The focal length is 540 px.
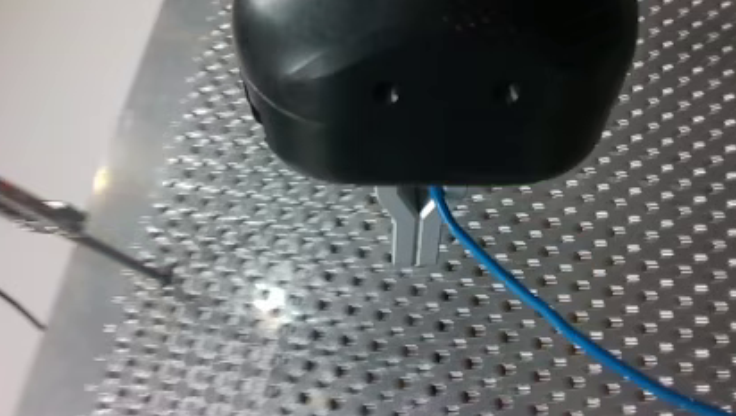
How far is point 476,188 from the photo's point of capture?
375 millimetres

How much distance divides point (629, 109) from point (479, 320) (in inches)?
7.18

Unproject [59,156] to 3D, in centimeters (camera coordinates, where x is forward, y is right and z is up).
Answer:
(46.3, -25.8, 4.3)

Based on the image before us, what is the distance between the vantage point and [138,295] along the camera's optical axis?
1.245ft

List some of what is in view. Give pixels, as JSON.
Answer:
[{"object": "blue cable", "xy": [536, 307]}]

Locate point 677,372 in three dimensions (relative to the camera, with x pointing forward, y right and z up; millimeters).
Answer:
(316, 183, -97)

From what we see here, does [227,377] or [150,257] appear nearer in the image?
[227,377]

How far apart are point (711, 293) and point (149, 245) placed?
1.225 ft

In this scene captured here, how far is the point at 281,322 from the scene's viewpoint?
1.176 ft

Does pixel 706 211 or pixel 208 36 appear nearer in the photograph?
pixel 706 211

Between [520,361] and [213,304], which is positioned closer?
[520,361]

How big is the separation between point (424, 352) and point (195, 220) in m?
0.19

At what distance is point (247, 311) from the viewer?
14.34 inches

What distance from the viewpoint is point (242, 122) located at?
41.8 cm

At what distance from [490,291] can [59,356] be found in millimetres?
294

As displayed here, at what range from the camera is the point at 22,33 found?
1.726ft

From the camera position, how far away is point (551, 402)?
1.051ft

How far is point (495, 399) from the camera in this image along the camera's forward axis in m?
0.33
